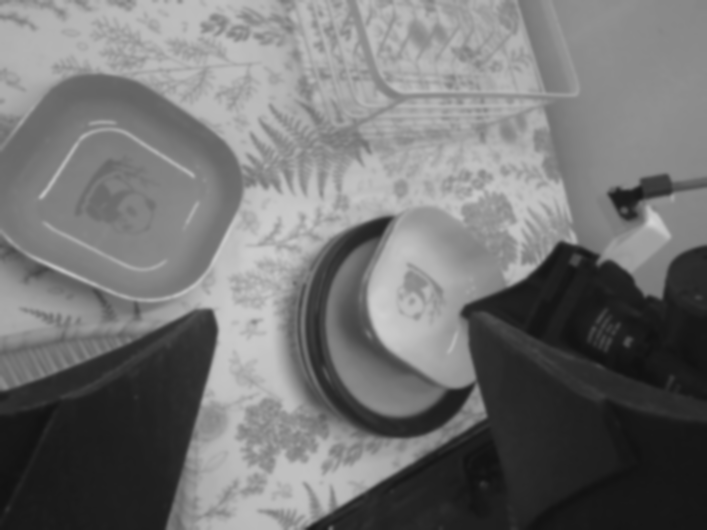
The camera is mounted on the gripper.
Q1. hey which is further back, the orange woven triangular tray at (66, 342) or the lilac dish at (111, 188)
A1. Looks like the lilac dish.

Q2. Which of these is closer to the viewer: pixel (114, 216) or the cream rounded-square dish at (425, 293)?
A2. It's pixel (114, 216).

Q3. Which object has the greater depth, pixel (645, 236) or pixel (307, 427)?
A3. Pixel (307, 427), it's more distant.

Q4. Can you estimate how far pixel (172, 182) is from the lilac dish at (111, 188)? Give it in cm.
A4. Roughly 4.5 centimeters.

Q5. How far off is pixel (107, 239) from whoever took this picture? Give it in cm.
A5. That's 31.4 centimeters.

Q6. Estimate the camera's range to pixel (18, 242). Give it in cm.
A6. Somewhere near 26.8 centimeters.

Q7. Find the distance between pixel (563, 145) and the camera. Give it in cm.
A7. Around 69.6 centimeters.

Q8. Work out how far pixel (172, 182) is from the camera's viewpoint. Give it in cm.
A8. About 34.5 centimeters.

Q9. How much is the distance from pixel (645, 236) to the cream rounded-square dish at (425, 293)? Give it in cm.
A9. About 18.1 centimeters apart.

